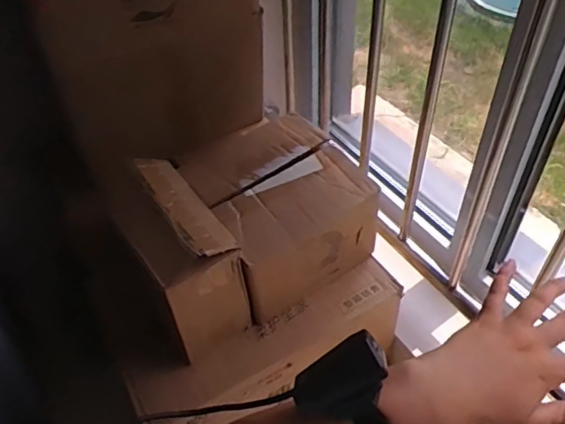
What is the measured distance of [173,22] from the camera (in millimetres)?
785

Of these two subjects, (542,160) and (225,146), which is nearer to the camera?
(542,160)

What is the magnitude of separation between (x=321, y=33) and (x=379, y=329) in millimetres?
634

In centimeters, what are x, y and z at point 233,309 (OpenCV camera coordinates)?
(-7.1, 14.0, 75.3)

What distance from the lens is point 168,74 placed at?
2.870ft

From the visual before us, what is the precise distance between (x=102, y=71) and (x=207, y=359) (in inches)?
18.15

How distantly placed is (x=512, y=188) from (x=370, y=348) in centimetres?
56.4

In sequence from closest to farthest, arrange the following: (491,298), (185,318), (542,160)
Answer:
(491,298) < (185,318) < (542,160)

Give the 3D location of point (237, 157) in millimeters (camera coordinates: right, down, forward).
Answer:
(-73, -89, 867)

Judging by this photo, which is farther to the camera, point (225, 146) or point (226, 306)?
point (225, 146)

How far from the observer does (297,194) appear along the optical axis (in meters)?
0.77

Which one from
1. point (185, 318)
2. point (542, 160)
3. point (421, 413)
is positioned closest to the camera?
point (421, 413)

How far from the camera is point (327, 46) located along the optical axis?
1.15 metres

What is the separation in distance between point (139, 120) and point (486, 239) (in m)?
0.64

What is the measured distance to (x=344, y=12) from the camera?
1.16 metres

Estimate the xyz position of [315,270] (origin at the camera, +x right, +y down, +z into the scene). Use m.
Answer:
(0.052, 0.092, 0.826)

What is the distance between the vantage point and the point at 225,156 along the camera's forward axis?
87.5 cm

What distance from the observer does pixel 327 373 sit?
37.7 cm

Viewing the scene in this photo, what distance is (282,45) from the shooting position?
3.339ft

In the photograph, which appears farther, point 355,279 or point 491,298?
point 355,279

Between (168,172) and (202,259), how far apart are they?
0.627 ft

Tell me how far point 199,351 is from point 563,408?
0.51 m

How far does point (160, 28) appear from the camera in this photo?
2.559 ft
